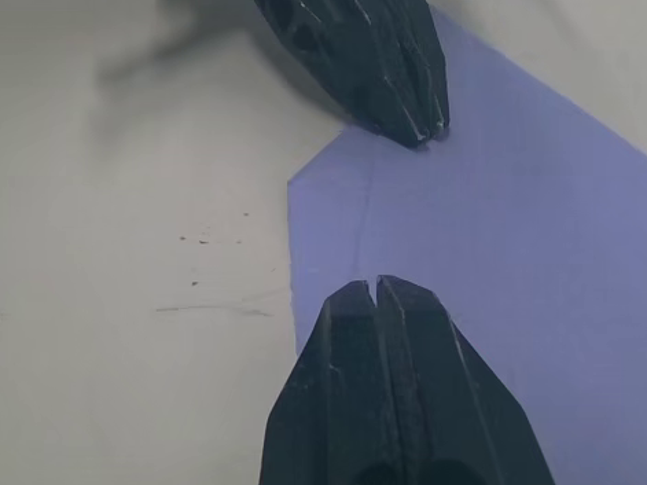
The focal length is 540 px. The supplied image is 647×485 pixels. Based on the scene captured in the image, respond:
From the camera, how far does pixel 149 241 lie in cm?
11.9

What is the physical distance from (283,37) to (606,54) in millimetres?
100

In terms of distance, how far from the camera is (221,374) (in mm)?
103

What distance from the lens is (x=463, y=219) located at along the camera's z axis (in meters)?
0.12

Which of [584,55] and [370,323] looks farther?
[584,55]

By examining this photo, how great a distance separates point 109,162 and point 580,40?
0.463ft

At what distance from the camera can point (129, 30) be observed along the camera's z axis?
0.16 meters

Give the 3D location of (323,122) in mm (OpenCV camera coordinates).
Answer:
(0, -30, 136)

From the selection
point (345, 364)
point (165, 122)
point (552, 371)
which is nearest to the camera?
point (345, 364)

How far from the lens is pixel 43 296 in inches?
4.43

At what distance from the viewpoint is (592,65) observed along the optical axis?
15.5 centimetres

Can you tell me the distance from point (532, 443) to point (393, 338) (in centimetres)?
2.1

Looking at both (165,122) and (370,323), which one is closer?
(370,323)

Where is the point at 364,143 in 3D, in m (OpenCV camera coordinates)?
(0.010, -0.024, 0.131)

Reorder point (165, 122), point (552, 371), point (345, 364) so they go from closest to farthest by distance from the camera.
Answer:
point (345, 364)
point (552, 371)
point (165, 122)

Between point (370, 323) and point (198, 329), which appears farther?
point (198, 329)

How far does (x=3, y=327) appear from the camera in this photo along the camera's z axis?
109 mm

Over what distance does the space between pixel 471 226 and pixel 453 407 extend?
0.197 feet

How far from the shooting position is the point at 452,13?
0.17 m

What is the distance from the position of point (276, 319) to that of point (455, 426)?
0.05m

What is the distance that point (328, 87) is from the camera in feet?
0.43

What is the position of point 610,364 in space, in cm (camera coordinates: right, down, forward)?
(5.4, 2.3, 10.1)
